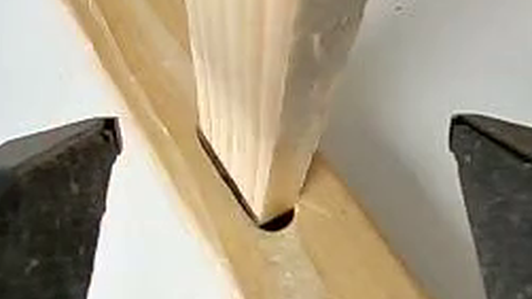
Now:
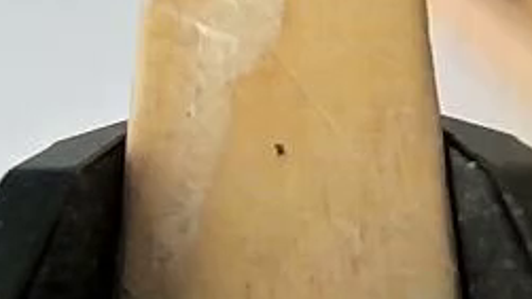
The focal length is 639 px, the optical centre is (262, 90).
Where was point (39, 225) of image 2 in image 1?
on the gripper
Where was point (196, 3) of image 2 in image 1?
moved
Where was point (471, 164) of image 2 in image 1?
on the gripper
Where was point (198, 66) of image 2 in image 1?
moved
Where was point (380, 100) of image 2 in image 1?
moved
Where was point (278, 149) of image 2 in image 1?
moved
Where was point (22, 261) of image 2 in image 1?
on the gripper
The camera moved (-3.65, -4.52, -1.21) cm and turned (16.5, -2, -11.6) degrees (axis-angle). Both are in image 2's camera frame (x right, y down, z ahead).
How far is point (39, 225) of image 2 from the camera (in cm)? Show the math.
Same point in image 1: it moves with the camera, so can't triangulate
Depth: about 6.5 cm
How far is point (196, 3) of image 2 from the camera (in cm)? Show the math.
Same point in image 1: it moved, so can't triangulate
Depth: about 8.8 cm
